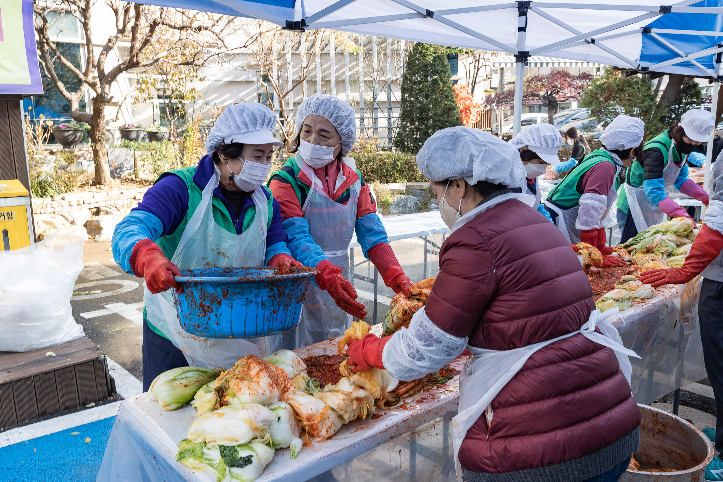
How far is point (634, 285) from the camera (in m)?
3.307
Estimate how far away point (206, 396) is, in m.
1.807
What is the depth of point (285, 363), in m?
2.047
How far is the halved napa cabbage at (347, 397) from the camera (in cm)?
181.0
